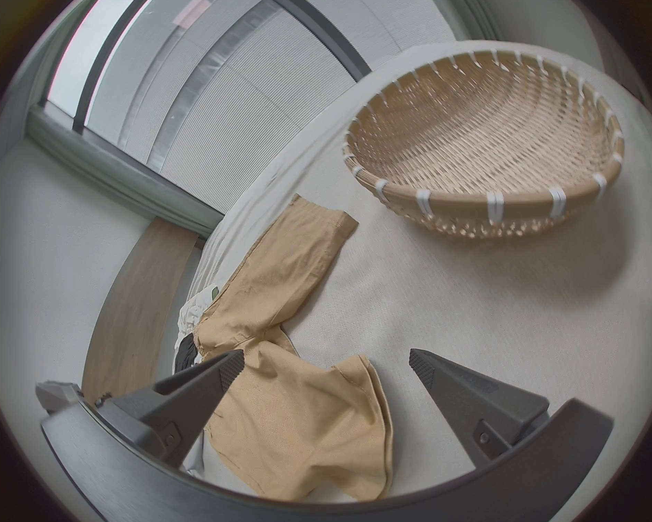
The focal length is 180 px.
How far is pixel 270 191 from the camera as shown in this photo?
1.884 ft

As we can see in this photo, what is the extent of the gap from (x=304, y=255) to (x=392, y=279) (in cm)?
13.4

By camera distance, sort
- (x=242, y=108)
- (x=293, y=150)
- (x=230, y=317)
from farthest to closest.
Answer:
(x=242, y=108) > (x=293, y=150) > (x=230, y=317)

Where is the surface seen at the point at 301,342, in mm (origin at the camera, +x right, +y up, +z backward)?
(-30, -100, -206)

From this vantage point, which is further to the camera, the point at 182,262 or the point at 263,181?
the point at 182,262

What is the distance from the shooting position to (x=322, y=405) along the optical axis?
0.118 m

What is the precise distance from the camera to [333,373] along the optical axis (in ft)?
0.380

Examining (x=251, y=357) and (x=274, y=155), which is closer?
(x=251, y=357)

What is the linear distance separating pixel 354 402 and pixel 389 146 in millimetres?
282

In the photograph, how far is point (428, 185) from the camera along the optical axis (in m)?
0.173

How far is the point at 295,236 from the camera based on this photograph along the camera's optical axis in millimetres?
310

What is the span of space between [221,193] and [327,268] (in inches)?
52.17

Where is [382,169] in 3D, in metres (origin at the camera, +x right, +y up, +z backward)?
(0.070, 0.113, -0.202)

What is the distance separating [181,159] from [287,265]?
134.0cm

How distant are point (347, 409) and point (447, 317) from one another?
10.3 centimetres

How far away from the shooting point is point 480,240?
11.3 centimetres

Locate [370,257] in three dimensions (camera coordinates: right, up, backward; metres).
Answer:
(0.047, 0.004, -0.187)

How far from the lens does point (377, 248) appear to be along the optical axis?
0.185 metres

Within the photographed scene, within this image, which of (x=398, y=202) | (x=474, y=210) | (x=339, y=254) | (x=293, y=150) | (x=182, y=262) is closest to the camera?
(x=474, y=210)

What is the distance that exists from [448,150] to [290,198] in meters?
0.344

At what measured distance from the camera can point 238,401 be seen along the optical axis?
0.746 ft

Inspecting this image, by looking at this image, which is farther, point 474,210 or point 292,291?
point 292,291

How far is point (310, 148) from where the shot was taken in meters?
0.524
